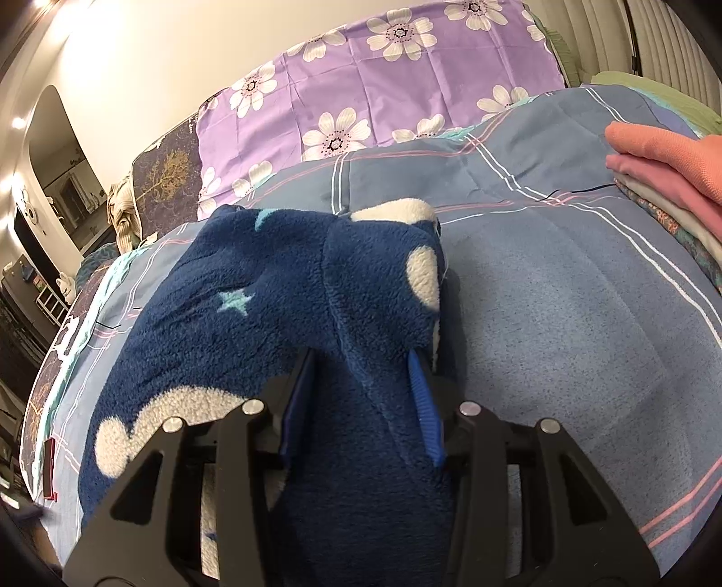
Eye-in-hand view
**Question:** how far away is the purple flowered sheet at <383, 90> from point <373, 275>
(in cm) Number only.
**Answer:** 87.8

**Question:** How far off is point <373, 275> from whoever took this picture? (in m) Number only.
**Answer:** 0.133

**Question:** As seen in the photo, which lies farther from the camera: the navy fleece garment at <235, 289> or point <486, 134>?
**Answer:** point <486, 134>

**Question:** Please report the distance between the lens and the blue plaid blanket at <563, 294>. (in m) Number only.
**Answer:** 0.135

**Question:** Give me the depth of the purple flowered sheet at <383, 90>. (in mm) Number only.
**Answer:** 742

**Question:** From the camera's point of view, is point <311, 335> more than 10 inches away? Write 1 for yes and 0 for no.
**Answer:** 0

